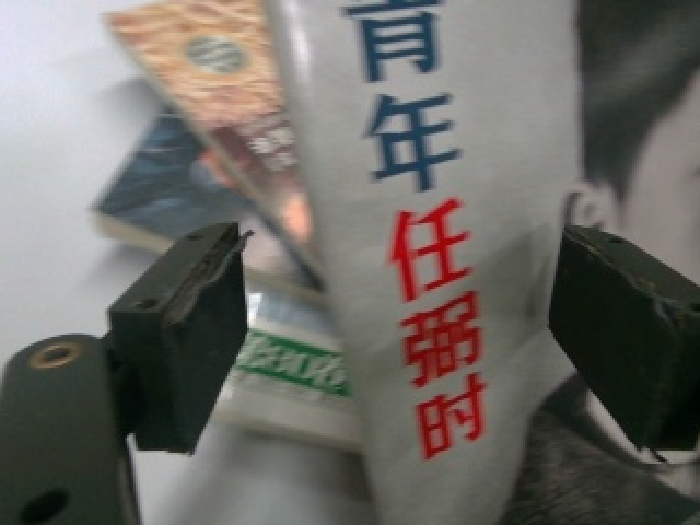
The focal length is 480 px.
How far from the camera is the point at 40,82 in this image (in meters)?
0.196

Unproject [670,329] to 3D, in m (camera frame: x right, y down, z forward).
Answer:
(0.046, 0.009, 0.065)

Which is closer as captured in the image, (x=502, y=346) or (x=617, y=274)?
(x=617, y=274)

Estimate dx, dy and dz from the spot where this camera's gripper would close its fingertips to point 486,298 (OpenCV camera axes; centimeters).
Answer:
(1.5, 0.6, -1.0)

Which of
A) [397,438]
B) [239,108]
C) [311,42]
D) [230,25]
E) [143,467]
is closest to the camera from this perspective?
[311,42]

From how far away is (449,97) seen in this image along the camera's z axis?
8.7 cm

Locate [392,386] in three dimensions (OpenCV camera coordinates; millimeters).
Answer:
(9, 25, 96)

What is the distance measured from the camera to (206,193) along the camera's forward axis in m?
0.165

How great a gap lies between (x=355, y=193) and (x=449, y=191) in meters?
0.020

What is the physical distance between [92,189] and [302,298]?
9.1 centimetres

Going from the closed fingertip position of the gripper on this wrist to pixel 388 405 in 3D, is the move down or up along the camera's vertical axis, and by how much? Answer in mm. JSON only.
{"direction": "down", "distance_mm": 28}

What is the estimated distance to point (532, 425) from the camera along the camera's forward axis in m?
0.118

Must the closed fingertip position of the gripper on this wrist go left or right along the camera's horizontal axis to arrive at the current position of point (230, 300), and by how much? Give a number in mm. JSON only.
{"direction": "left", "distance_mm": 37}

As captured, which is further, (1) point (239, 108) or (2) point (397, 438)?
(1) point (239, 108)

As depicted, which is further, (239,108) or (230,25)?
(230,25)

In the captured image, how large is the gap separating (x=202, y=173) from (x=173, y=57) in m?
0.051

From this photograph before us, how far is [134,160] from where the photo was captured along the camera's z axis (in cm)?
16.3

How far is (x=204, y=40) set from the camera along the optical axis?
0.191 metres

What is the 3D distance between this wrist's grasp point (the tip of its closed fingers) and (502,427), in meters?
0.044

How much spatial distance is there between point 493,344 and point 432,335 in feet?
0.057

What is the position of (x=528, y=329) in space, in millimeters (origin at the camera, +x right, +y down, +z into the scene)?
(39, 14, 101)

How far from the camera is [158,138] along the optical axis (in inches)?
6.69

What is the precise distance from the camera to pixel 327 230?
0.083 m

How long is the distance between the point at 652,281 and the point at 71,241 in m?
0.174

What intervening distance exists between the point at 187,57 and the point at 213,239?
125 millimetres

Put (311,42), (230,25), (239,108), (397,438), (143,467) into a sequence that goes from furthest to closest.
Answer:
1. (230,25)
2. (239,108)
3. (143,467)
4. (397,438)
5. (311,42)

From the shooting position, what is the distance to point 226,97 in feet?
0.589
